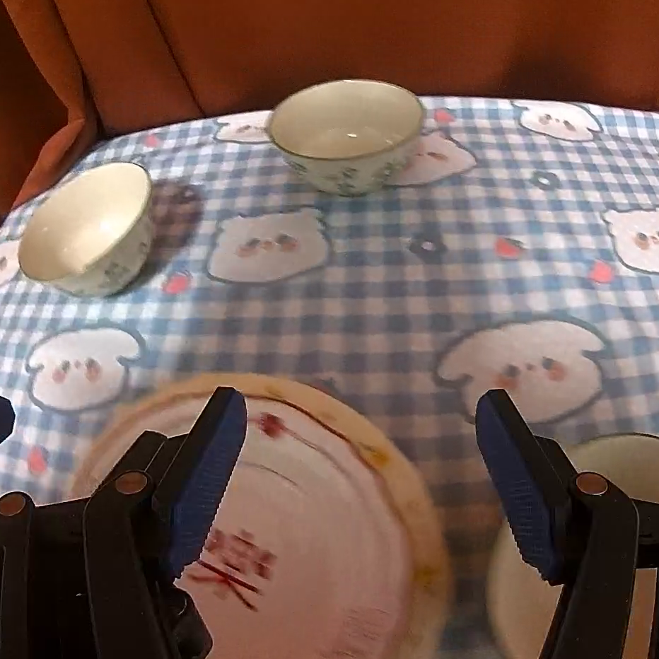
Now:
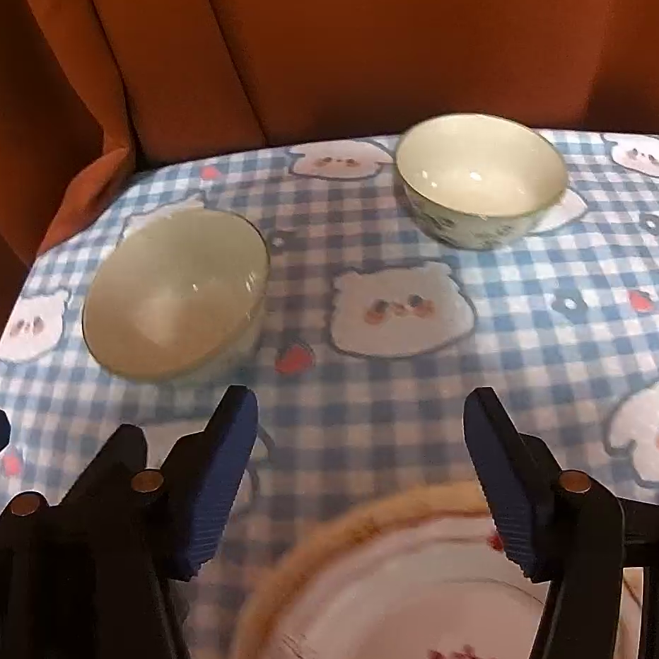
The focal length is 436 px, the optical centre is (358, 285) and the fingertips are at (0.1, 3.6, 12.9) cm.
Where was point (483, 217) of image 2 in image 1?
[322, 159]
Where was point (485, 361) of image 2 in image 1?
[329, 289]
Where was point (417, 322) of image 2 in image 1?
[280, 255]
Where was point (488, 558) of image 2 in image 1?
[260, 442]
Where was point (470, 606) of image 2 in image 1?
[246, 490]
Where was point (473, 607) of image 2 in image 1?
[249, 491]
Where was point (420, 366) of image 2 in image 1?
[272, 291]
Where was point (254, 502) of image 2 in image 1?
[124, 393]
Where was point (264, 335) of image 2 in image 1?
[157, 264]
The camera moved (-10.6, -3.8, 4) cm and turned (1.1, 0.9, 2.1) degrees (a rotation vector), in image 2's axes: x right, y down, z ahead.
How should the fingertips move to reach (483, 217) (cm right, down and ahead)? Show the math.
Match in image 1: (322, 159)
Lens distortion: small
Corrected for the turn = (322, 159) rotated by (-1.1, -0.9, -2.1) degrees = (311, 169)
Disparity in x = 311 - 483 = -172 px
Pixels from centre = 311 - 358 = -47 px
Depth = (focal length * move right - pixels from centre * move ahead) / disparity = (436 * (-10.6) - (-47) * 4) / (-172) = (-4621.6 - (-188)) / (-172) = -4433.6 / (-172) = 25.8 cm
Right of the camera ≈ 7.7 cm
Down from the camera ≈ -4.2 cm
From the fingertips = (right, down, depth) - fingertips = (7.7, -4.2, 25.8) - (0.1, 3.6, 12.9) = (7.6, -7.8, 12.9) cm
Between the fingers? no
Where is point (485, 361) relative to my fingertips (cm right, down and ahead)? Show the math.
Match in image 1: (329, 289)
Lens distortion: small
Corrected for the turn = (329, 289) rotated by (-1.1, -0.9, -2.1) degrees = (322, 299)
Disparity in x = 322 - 485 = -163 px
Pixels from centre = 322 - 358 = -36 px
Depth = (focal length * move right - pixels from centre * move ahead) / disparity = (436 * (-10.6) - (-36) * 4) / (-163) = (-4621.6 - (-144)) / (-163) = -4477.6 / (-163) = 27.5 cm
Right of the camera ≈ 8.3 cm
Down from the camera ≈ 5.0 cm
From the fingertips = (right, down, depth) - fingertips = (8.3, 5.0, 27.5) - (0.1, 3.6, 12.9) = (8.2, 1.4, 14.6) cm
Between the fingers? no
